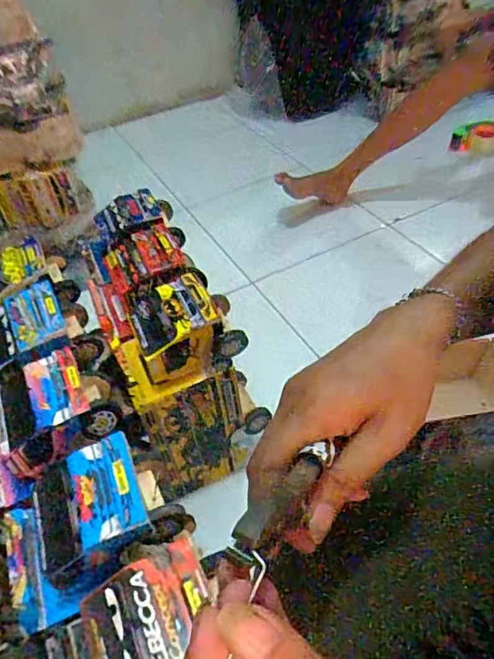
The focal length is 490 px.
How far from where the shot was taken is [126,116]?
5.445 feet

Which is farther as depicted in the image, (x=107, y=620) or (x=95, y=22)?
(x=95, y=22)

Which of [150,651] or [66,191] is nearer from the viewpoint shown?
[150,651]

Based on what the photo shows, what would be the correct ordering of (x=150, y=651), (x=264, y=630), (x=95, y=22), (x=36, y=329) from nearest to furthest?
(x=264, y=630), (x=150, y=651), (x=36, y=329), (x=95, y=22)

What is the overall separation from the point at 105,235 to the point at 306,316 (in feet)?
1.788

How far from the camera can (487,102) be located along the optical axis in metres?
1.263

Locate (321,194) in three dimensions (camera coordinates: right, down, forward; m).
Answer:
(0.193, -0.351, 1.282)

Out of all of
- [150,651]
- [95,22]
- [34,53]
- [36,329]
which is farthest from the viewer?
[95,22]

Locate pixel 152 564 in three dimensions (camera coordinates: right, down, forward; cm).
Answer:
(-7.8, 19.2, 40.4)

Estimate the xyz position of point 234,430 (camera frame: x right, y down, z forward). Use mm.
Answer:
(-19, 154, 753)

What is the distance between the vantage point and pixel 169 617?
377mm

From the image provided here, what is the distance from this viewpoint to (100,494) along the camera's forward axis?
0.449m

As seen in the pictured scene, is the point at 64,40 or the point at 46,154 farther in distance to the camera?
the point at 64,40

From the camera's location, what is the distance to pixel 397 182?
1332 millimetres

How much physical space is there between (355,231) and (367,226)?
0.033 m

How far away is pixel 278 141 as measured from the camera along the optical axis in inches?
58.09

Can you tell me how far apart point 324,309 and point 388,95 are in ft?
2.458

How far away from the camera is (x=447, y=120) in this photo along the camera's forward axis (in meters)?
1.261

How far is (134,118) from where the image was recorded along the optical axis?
1.618 meters

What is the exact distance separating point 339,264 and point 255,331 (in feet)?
0.861

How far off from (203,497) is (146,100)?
4.079 ft

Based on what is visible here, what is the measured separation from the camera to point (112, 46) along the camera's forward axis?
1207 mm

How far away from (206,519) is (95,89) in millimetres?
1285
